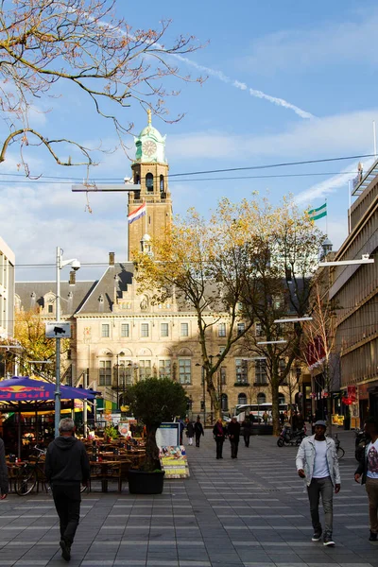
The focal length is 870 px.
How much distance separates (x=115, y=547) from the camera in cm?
1173

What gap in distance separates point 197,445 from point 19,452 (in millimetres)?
24259

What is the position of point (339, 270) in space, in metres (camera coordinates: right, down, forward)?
(12.82, -1.08, 73.62)

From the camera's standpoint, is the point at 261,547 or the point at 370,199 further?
the point at 370,199

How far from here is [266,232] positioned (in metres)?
50.2

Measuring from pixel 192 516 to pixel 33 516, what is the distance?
2.90 meters

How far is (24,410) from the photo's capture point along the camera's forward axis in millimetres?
26656

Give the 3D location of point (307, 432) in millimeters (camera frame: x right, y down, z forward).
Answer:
(8185, 10272, 59750)

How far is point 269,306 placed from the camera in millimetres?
53562

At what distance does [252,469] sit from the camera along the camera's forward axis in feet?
98.5

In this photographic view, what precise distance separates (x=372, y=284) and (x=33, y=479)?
35.8m

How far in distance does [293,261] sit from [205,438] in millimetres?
20035

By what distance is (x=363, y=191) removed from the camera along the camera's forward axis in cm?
6275

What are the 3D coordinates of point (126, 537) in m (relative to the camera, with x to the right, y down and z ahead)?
(-0.93, 3.75, 12.80)

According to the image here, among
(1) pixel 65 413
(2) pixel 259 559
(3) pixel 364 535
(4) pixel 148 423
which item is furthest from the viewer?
(1) pixel 65 413

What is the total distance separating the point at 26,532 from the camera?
1348 centimetres

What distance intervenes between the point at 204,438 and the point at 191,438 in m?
10.4

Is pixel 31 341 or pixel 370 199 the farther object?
pixel 31 341

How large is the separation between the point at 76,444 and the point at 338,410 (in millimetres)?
65418

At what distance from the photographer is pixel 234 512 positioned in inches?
644

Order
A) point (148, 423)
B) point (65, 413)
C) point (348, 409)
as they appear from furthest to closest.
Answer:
point (348, 409) → point (65, 413) → point (148, 423)

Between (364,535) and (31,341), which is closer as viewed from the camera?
(364,535)

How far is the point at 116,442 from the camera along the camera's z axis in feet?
99.1
